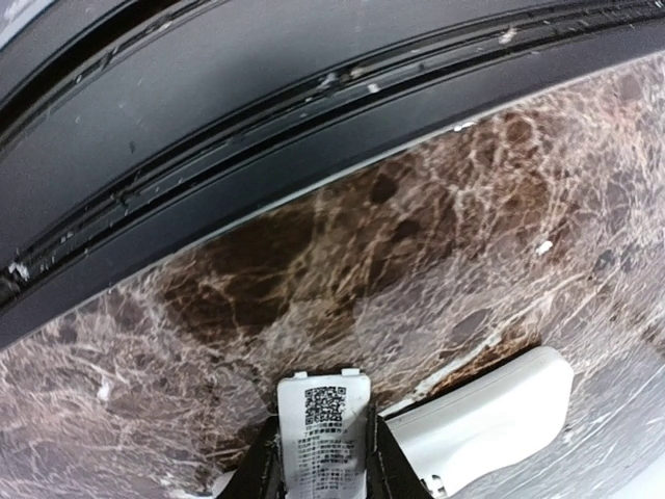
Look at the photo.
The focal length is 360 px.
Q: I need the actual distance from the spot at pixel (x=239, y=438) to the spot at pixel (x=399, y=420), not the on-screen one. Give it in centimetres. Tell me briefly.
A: Around 5.1 cm, point to point.
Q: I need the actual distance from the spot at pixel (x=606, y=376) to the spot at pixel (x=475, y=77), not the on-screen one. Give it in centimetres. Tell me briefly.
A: Around 16.4 cm, point to point.
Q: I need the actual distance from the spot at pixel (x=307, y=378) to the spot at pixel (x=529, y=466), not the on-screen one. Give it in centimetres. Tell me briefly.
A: Around 17.4 cm, point to point.
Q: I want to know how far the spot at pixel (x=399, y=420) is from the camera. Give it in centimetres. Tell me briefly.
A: Close to 10.1 cm.
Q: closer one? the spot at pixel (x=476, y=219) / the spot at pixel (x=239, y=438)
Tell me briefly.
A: The spot at pixel (x=476, y=219) is in front.
